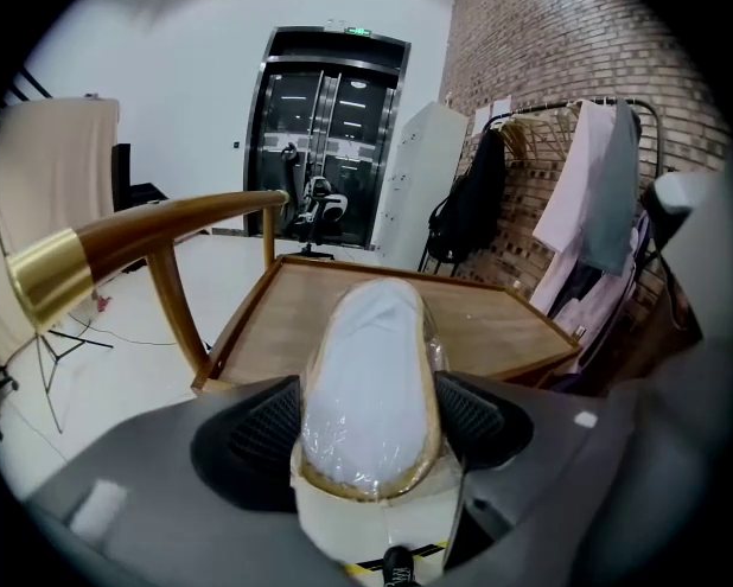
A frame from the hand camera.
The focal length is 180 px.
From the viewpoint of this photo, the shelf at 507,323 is 31.5 cm away.
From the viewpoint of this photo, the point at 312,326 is 21.2 cm away.
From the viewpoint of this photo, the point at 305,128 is 182.2 cm away.
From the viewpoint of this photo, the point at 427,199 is 153.3 cm away.
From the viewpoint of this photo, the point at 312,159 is 206.3 cm away.
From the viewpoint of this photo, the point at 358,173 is 225.6 cm away.
